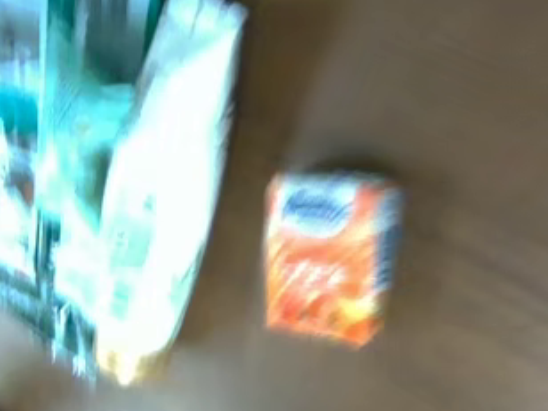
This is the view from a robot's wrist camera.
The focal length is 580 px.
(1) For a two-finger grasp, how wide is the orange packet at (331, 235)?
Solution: 0.06m
